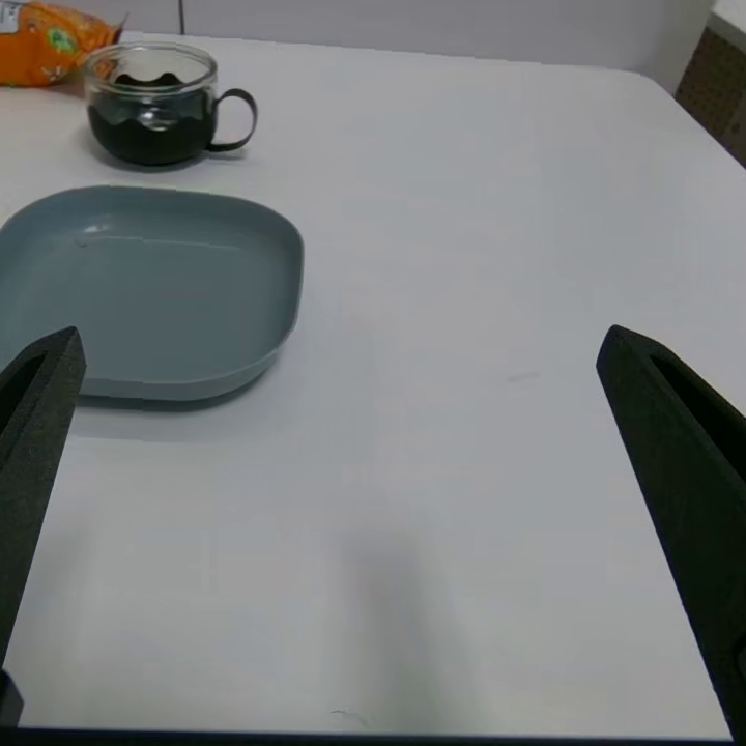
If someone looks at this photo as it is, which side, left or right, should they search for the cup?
left

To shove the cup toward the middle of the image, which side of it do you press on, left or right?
left

